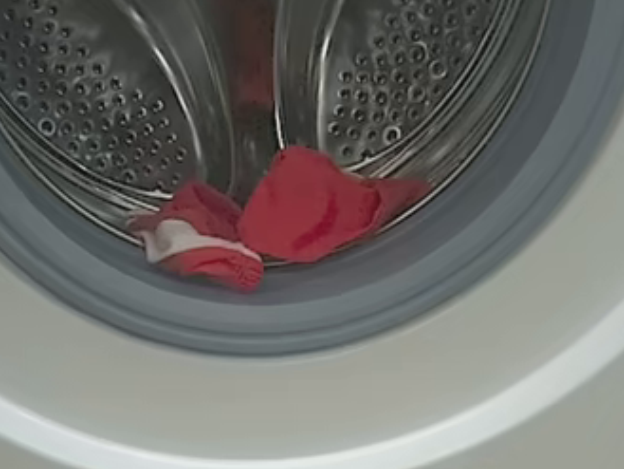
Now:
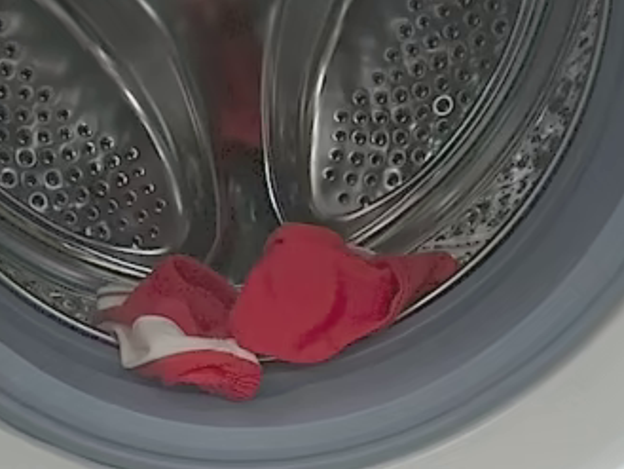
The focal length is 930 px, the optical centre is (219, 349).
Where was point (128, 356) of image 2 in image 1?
[152, 254]
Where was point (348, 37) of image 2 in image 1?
[353, 4]
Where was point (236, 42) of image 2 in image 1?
[252, 7]
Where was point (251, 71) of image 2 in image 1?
[265, 34]
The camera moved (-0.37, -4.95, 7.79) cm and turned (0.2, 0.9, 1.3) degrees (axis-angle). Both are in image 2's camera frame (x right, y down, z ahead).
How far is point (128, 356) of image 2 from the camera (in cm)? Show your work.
In image 1: (152, 254)
Lens distortion: small
Corrected for the turn = (152, 254) rotated by (-0.2, -0.9, -1.3) degrees = (135, 259)
Disparity in y = 259 - 356 = -97 px
Pixels from centre = 259 - 349 = -90 px
Depth = (focal length × move down - pixels from centre × move ahead) / disparity = (930 × (-4.95) - (-90) × 7.79) / (-97) = (-4603.5 - (-701.1)) / (-97) = -3902.4 / (-97) = 40.2 cm
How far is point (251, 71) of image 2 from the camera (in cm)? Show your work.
In image 1: (265, 34)
Lens distortion: small
Corrected for the turn = (265, 34) rotated by (-0.2, -0.9, -1.3) degrees = (243, 37)
Disparity in y = 37 - 71 = -34 px
Pixels from centre = 37 - 349 = -312 px
Depth = (focal length × move down - pixels from centre × move ahead) / disparity = (930 × (-4.95) - (-312) × 7.79) / (-34) = (-4603.5 - (-2430.48)) / (-34) = -2173.02 / (-34) = 63.9 cm
